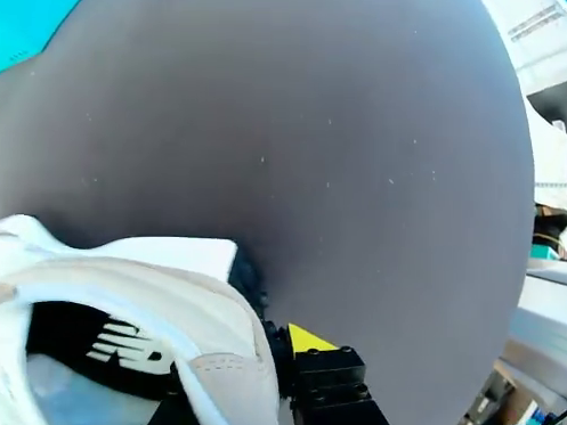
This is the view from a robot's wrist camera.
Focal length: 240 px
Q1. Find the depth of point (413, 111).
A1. 16.5 cm

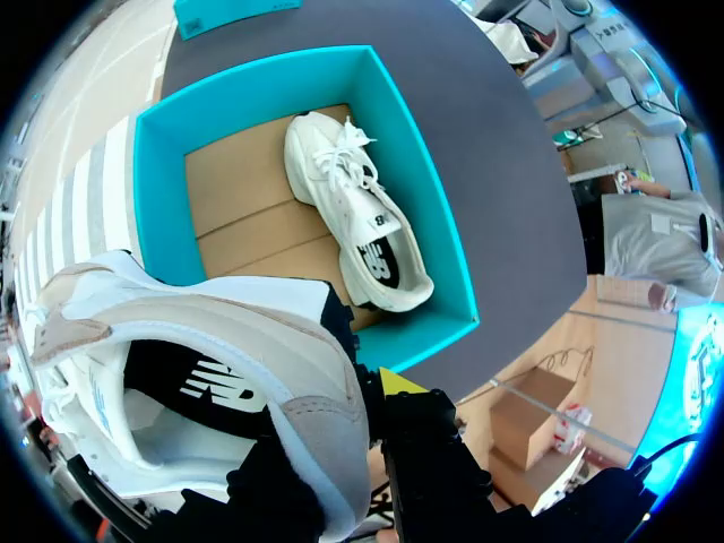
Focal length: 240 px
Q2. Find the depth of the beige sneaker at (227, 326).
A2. 7.2 cm

